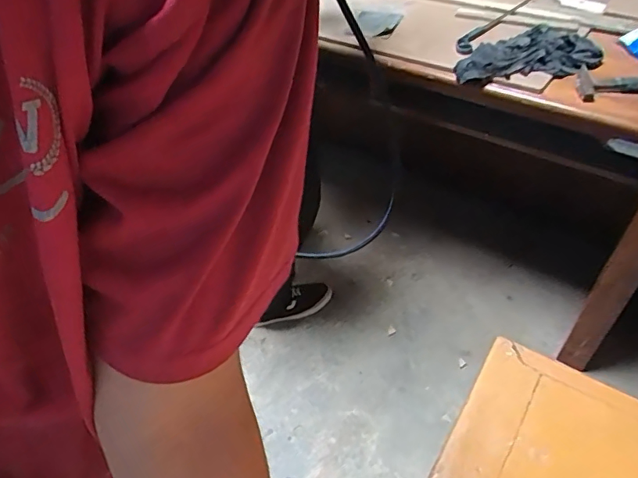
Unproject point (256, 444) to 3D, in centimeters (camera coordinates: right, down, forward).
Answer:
(-3.9, 12.9, 31.0)

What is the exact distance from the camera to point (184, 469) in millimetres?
276

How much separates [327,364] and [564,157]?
827mm

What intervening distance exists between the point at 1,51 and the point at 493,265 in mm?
1680

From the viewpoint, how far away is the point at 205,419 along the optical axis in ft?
0.945

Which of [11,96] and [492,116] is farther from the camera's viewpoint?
[492,116]

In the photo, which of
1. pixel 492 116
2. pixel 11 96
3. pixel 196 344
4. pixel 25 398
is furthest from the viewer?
pixel 492 116

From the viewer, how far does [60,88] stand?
17.2 centimetres

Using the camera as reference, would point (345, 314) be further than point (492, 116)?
Yes

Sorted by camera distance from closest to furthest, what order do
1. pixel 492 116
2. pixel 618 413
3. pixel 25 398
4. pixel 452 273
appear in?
pixel 25 398 → pixel 618 413 → pixel 492 116 → pixel 452 273

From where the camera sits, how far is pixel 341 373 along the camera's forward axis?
4.727 feet

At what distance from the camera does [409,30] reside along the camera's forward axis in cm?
119.5

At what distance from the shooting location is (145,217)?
211 millimetres

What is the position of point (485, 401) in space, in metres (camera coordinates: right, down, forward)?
(0.171, 0.167, 0.523)

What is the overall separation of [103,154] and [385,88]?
1420 millimetres

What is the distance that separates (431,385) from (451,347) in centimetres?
12.8

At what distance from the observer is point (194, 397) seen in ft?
0.929

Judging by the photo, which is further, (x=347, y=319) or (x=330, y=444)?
(x=347, y=319)

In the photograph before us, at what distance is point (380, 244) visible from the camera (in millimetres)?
1672

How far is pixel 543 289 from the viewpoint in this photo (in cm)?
154.8

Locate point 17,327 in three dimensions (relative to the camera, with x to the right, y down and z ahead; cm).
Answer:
(-17.0, 5.0, 27.3)

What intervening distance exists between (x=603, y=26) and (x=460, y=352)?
0.901 m

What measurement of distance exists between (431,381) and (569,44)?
0.915 metres
